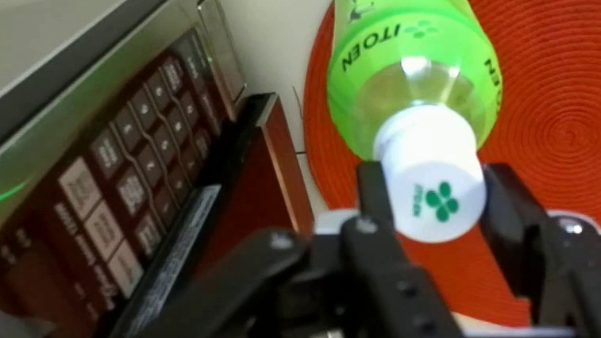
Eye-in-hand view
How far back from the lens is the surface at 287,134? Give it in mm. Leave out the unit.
398
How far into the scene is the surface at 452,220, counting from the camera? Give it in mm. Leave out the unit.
162
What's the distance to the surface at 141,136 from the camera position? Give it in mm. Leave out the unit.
260
